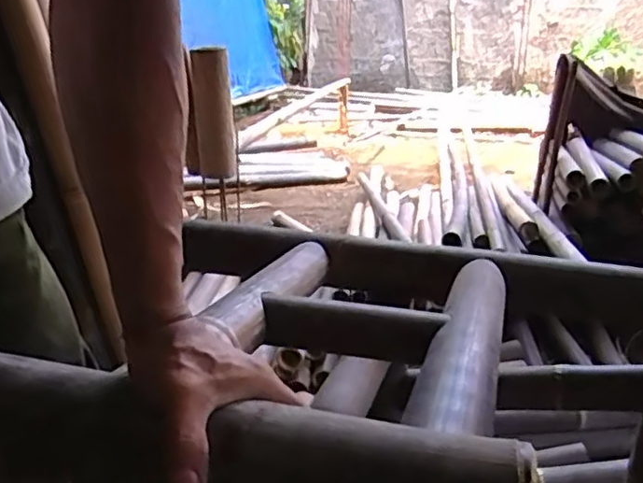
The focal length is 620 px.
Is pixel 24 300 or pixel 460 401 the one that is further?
pixel 24 300

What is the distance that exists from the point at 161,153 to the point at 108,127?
0.034 metres

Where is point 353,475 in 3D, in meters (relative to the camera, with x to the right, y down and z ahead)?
(0.019, 0.131, 0.338)

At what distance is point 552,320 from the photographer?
1.958m

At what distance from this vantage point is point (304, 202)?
2.829m

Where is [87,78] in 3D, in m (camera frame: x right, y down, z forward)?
(-0.138, -0.096, 0.393)

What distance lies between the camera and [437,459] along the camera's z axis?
33.4cm

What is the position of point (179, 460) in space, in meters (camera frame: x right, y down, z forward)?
(-0.079, 0.124, 0.353)

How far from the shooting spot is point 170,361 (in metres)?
0.374

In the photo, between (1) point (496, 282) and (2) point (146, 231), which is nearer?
(2) point (146, 231)

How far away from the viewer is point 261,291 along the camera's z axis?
2.018 ft

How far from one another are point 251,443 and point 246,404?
2.9 cm

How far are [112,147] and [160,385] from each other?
0.479 feet

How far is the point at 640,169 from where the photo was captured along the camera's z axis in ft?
6.361

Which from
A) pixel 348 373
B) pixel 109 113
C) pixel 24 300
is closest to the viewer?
pixel 109 113

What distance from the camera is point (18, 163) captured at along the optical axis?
51.5 centimetres

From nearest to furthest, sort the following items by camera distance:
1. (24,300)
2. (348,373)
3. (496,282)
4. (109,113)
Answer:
(109,113) < (24,300) < (348,373) < (496,282)

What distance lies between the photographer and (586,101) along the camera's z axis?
2272 mm

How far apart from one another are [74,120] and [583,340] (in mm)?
1731

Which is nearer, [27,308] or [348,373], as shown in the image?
[27,308]

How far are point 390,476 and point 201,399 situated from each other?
0.120 metres

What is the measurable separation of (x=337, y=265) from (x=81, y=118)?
0.417 meters

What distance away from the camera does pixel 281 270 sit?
26.33 inches
